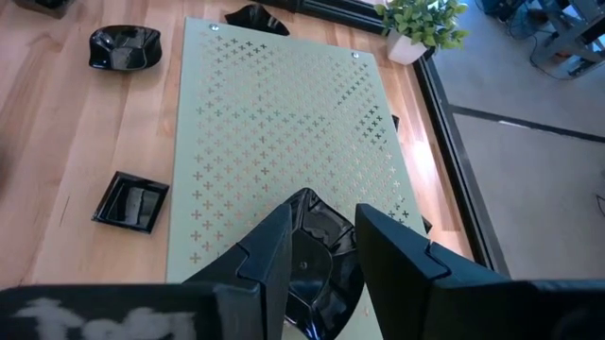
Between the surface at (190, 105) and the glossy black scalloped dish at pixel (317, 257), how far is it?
roughly 16.9 cm
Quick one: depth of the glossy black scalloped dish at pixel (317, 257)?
It's 22.7 cm away.
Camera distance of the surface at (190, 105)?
I'd say 27.2 cm.
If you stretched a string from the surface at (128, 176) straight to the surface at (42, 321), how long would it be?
Around 36.9 cm.
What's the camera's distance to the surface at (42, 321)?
3.6 cm, roughly.
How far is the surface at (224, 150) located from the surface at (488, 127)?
About 237.3 cm apart.
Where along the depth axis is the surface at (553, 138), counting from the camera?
Roughly 237.9 cm from the viewpoint.
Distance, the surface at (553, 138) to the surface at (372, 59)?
About 273.7 cm apart.
